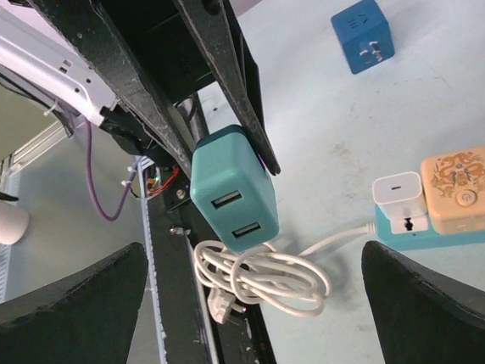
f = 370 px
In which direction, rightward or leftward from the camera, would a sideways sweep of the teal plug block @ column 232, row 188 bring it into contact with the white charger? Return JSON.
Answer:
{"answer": "rightward"}
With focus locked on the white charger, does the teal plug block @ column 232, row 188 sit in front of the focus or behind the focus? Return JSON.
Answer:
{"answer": "in front of the focus"}
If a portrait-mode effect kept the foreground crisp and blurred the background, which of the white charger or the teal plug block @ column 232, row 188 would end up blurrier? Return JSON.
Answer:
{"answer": "the white charger"}
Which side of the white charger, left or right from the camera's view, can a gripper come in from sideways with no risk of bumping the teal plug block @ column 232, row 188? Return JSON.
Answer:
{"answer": "right"}
